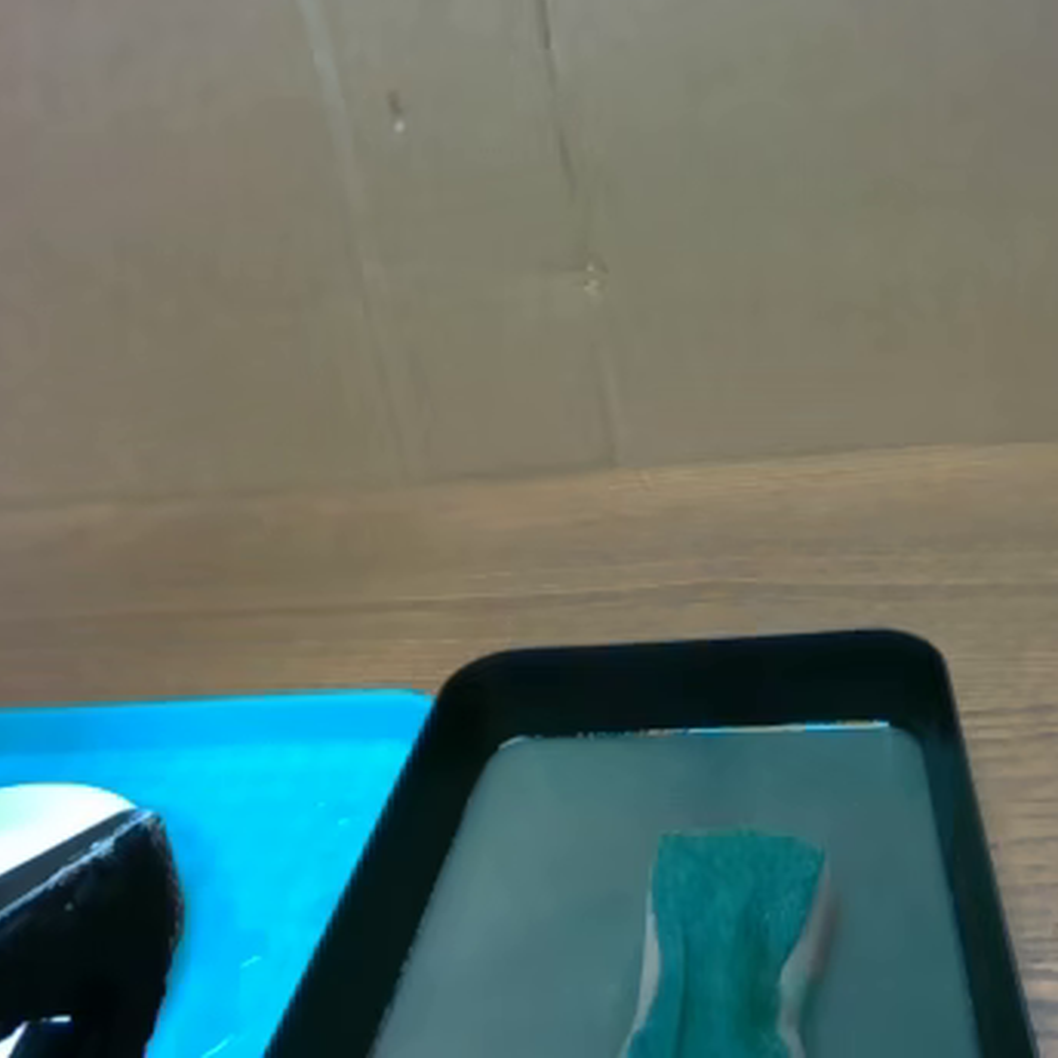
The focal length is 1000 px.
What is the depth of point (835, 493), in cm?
58.0
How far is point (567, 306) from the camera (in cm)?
62.1
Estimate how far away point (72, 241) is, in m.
0.656
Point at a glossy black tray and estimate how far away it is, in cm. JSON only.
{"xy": [690, 690], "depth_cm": 39.3}
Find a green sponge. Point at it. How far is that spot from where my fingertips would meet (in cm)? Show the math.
Where the fingertips would meet: at (647, 867), depth ≈ 9.5 cm
Green sponge: at (730, 921), depth ≈ 27.8 cm
Ahead = object depth − fingertip depth = 27.8 − 9.5 = 18.3 cm
Right of the fingertips ≈ 2.3 cm
Down from the fingertips ≈ 8.3 cm
Straight-line distance = √(ahead² + right² + down²) = √(18.3² + 2.3² + 8.3²) = 20.2 cm
